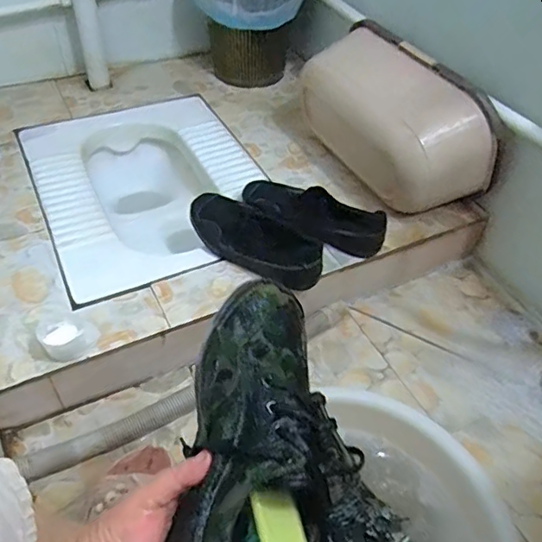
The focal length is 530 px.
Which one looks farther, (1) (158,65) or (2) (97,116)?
(1) (158,65)

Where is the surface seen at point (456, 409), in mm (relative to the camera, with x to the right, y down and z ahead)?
(281, 211, 811)

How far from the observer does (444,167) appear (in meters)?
0.85

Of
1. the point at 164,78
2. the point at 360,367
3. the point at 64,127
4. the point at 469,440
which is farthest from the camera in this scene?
the point at 164,78

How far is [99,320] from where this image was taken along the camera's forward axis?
77.9 cm

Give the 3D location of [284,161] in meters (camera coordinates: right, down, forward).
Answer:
(0.027, -0.217, 1.062)

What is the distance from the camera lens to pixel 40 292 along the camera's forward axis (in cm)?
81.6

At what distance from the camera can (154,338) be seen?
77.8 cm

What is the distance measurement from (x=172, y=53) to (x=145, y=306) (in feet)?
2.49

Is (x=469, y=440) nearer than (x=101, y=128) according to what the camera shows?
Yes

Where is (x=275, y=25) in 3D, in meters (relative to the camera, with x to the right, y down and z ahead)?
(0.011, -0.549, 1.193)

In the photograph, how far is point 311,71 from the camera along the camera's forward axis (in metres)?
1.04

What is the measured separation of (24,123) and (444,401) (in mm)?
981

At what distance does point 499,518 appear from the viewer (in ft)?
1.87

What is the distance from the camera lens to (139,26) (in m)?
1.23

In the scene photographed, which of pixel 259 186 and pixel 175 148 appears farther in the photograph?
pixel 175 148

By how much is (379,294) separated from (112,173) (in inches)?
25.02

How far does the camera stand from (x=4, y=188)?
3.185 ft

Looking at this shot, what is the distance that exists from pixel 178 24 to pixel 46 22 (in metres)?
0.29

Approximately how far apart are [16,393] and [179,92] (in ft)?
2.63

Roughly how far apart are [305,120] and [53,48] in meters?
0.60

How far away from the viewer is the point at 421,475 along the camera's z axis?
2.066 ft

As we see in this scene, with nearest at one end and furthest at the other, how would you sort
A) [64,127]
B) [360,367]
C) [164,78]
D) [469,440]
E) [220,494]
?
[220,494] → [469,440] → [360,367] → [64,127] → [164,78]
